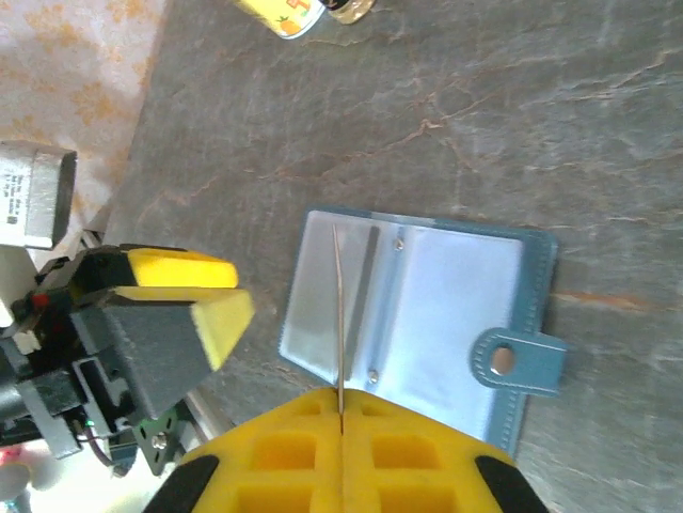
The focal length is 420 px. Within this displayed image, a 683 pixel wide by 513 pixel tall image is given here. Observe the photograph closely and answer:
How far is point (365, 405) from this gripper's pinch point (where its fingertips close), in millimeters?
13

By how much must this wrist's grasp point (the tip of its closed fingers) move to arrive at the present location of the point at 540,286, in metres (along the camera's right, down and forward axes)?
(0.080, -0.021, 0.077)

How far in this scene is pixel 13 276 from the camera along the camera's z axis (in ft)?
0.625

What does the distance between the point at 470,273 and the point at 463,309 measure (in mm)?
17

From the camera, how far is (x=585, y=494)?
155 mm

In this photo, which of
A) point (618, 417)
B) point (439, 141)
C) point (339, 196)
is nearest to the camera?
point (618, 417)

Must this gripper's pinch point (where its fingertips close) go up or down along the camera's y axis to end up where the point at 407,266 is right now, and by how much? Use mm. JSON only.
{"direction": "up", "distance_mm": 28}

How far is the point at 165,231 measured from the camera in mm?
430

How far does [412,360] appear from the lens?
0.665 ft

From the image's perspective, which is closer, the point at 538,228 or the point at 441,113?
the point at 538,228

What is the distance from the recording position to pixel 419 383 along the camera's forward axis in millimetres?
199

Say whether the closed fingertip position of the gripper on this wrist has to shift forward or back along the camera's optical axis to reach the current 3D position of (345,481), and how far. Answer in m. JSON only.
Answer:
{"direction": "back", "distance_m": 0.036}

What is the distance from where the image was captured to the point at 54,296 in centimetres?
18.7

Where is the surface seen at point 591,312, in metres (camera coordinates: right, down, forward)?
(0.096, 0.023, 0.162)

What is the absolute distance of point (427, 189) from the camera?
222 mm

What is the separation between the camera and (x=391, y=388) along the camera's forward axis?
0.684 feet

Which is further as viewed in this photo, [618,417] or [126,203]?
[126,203]

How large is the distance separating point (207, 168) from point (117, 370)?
0.814 ft

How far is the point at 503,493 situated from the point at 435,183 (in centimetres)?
18.0

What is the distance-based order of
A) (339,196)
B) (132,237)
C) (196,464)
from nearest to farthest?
(196,464) → (339,196) → (132,237)

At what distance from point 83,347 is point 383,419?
6.33 inches

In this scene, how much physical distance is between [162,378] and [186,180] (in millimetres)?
276

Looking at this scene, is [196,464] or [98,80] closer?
[196,464]

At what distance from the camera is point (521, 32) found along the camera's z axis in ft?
0.650

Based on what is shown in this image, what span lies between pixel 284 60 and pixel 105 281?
21.2 centimetres

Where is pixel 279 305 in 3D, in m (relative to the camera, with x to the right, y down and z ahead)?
(-0.047, 0.036, 0.291)

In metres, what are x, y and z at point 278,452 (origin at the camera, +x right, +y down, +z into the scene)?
(-0.012, 0.034, 0.072)
